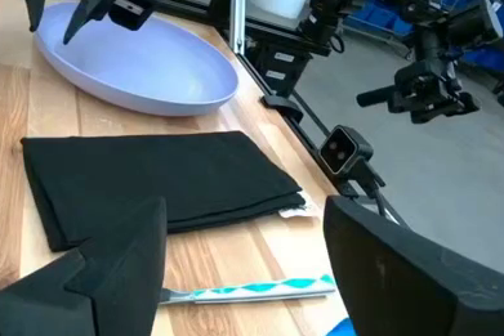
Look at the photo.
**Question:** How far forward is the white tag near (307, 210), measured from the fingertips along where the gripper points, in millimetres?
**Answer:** 263

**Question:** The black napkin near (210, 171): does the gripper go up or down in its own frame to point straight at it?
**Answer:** down

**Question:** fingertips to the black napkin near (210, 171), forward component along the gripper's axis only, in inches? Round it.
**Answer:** 10

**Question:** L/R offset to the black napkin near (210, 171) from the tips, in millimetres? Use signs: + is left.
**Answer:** 12

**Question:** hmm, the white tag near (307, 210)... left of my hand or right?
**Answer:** right

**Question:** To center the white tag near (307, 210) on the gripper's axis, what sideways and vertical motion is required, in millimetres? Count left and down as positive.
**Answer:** -82, 145

